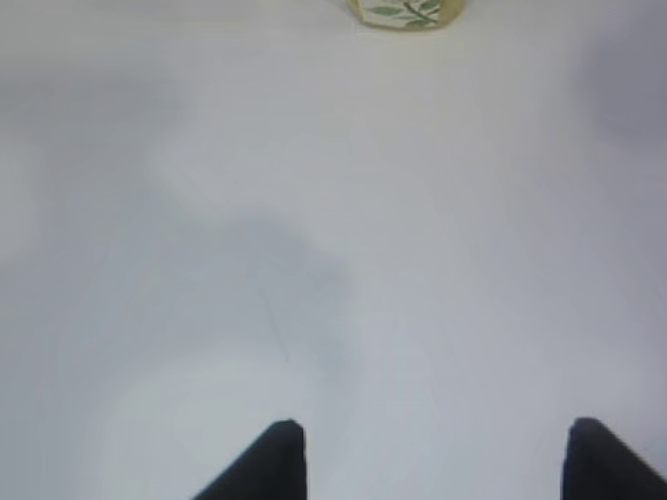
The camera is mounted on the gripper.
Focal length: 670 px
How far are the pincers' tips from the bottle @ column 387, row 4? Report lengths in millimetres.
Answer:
243mm
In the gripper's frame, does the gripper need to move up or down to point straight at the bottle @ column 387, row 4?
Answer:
up
